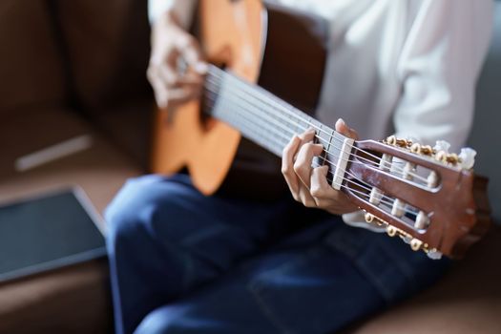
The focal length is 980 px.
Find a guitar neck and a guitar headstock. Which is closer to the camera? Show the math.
Guitar neck: pixel (261, 114), depth ≈ 113.3 cm
Guitar headstock: pixel (420, 194), depth ≈ 88.1 cm
Compare the depths: 88.1 < 113.3
Closer: guitar headstock
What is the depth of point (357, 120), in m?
1.225
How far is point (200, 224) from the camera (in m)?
1.238
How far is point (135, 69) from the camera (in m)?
1.616
